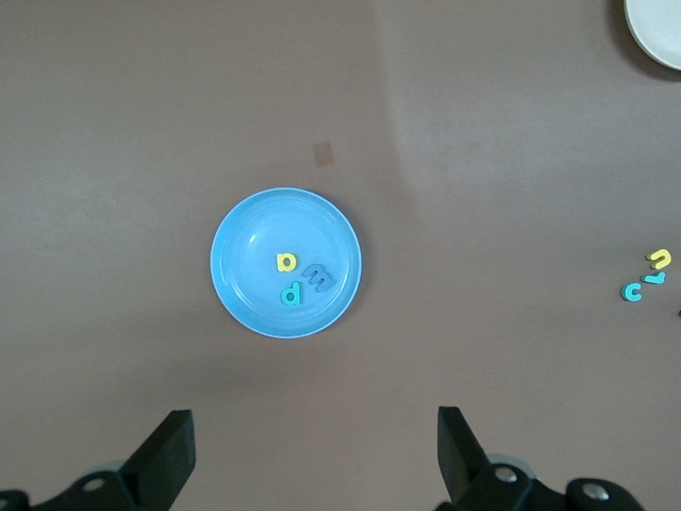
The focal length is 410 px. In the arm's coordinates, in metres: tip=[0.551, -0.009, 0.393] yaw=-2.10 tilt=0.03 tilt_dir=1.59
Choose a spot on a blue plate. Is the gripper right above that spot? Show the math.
Blue plate: pixel (284, 252)
Spot straight below the gripper: (343, 276)
Error right in the image ~ -0.079 m
Error up in the image ~ 0.032 m
Image right, in the arm's axes = (cos(yaw), sin(yaw)) = (cos(-2.10), sin(-2.10)) = (-0.505, -0.863)
Image up, in the arm's axes = (-sin(yaw), cos(yaw)) = (0.863, -0.505)
Move = error right * image right + error up * image up = -0.079 * (-0.505, -0.863) + 0.032 * (0.863, -0.505) = (0.068, 0.052) m
Goal = tip + move = (0.551, -0.009) + (0.068, 0.052) = (0.619, 0.043) m
Length of the move = sqrt(0.068**2 + 0.052**2) = 0.086 m
Lined up (within 0.02 m)? 0.086 >= 0.02, so no
